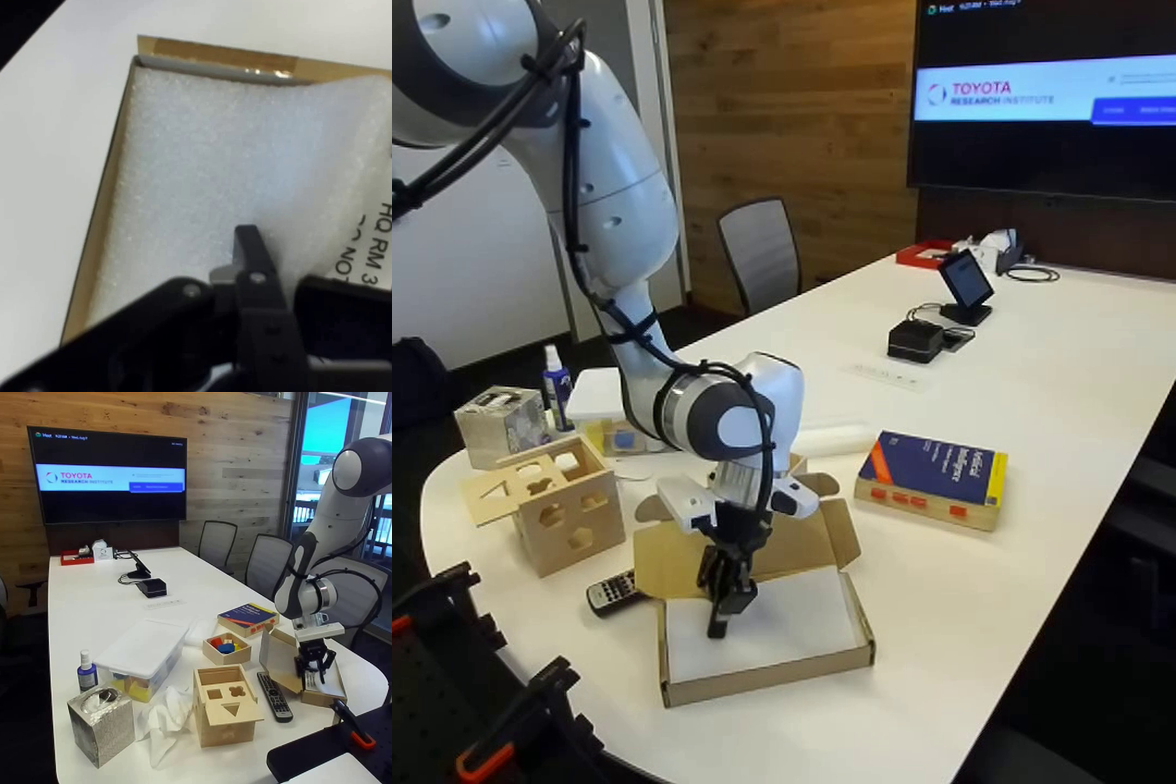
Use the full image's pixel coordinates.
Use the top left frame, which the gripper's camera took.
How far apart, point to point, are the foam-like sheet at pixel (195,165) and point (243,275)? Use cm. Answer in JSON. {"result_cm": 7.1}
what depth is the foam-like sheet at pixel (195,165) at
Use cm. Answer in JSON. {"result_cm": 19.1}
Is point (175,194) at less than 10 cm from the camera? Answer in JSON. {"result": false}
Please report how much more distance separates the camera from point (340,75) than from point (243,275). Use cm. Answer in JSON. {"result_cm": 4.5}
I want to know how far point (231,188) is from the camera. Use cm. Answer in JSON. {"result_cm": 18.6}
